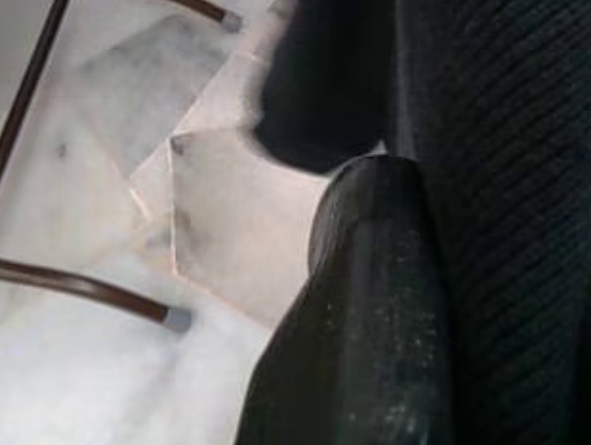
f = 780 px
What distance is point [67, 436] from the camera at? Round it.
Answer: 84 cm
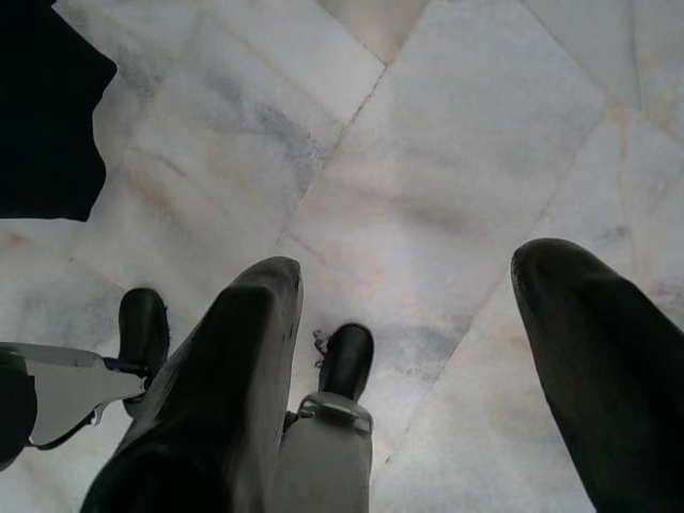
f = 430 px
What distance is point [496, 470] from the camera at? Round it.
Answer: 66 cm
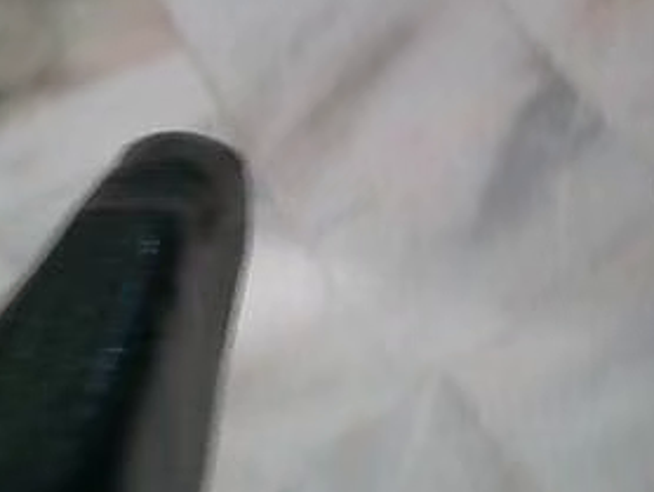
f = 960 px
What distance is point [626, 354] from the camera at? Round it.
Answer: 83 cm
